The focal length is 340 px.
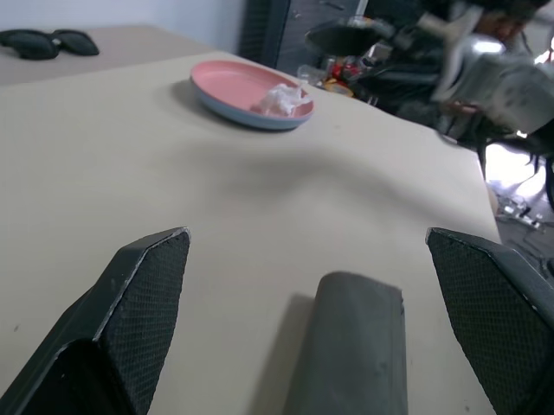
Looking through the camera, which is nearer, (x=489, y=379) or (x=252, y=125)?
(x=489, y=379)

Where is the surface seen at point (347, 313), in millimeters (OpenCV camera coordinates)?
(40, 61, 200)

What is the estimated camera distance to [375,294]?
0.21m

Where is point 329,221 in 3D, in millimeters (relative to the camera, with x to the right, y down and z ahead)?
(49, 12, 333)

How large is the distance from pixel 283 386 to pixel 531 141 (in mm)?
302

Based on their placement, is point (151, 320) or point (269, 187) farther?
point (269, 187)

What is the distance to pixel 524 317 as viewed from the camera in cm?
6.2

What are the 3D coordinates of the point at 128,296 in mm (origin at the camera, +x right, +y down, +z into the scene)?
(-29, 17, 65)

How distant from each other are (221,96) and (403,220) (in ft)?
1.04

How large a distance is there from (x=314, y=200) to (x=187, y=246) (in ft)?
0.86

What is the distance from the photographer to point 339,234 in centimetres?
32.0

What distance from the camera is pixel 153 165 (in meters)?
0.33

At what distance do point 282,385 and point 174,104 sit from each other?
0.40 meters

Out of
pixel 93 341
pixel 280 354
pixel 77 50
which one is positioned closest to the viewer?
pixel 93 341

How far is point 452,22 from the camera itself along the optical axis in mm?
268

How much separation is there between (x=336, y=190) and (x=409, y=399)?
0.23 metres

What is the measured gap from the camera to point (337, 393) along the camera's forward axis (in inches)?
6.28

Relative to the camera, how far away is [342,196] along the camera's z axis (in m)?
0.38

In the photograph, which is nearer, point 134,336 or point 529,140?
point 134,336

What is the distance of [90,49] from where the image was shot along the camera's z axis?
0.54 metres

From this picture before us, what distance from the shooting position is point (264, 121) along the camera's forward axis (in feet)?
1.46

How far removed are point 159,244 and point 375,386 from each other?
13.7 centimetres

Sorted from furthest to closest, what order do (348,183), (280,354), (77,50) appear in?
1. (77,50)
2. (348,183)
3. (280,354)
